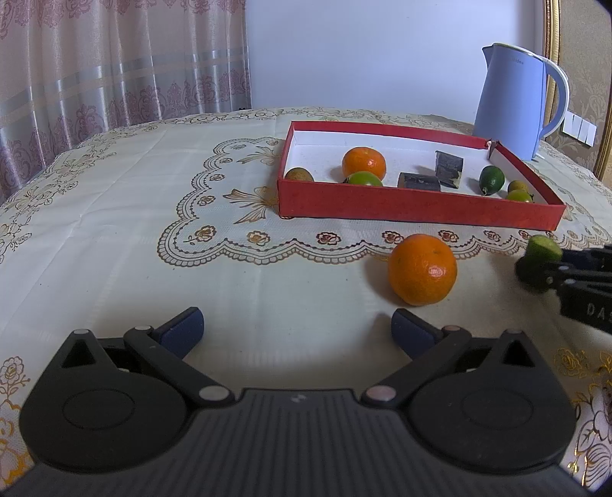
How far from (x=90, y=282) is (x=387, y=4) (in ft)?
3.910

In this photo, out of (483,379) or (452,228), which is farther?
(452,228)

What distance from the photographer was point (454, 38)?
737mm

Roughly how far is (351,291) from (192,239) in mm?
124

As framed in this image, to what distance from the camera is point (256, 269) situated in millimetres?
183

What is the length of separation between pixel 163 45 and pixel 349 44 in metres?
0.686

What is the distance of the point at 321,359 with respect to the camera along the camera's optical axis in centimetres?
13.2

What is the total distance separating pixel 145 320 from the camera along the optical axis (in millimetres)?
146

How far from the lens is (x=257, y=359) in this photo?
132 millimetres

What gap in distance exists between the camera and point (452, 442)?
39 millimetres

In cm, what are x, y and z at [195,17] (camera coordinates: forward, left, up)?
(78.2, 39.7, 86.4)

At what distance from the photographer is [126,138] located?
44.7 centimetres

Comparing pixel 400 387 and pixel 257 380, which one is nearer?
pixel 400 387

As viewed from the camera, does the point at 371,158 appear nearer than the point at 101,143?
Yes

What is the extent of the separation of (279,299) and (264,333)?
0.025 metres

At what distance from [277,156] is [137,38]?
0.761 m

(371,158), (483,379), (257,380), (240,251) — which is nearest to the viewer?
(483,379)

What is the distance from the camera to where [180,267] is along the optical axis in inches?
7.21

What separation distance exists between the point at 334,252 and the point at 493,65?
526 mm

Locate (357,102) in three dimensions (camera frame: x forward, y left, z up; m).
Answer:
(1.042, -0.238, 0.569)

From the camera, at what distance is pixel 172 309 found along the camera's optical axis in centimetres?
15.4

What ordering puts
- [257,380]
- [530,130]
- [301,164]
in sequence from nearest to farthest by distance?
[257,380] < [301,164] < [530,130]

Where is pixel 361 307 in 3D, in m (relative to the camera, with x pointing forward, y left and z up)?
(0.159, -0.036, -0.038)
